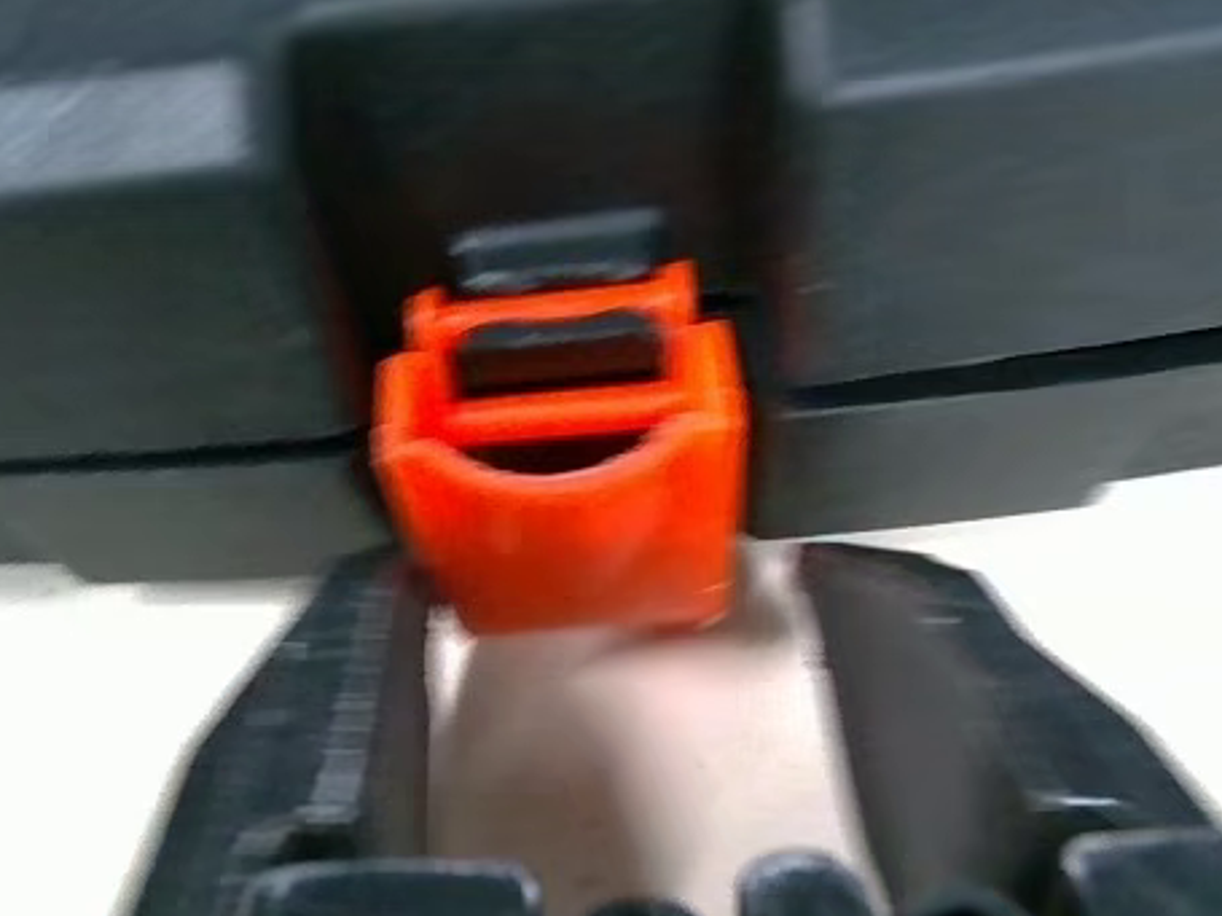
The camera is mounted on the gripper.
Does the red-orange latch fit in 4 cm of space side to side? Return a boolean.

true

What's the camera's distance to the black tool case seen at (1043, 192)? Reply in plain English.

The z-distance from the camera to the black tool case seen at (1043, 192) is 7.2 cm.

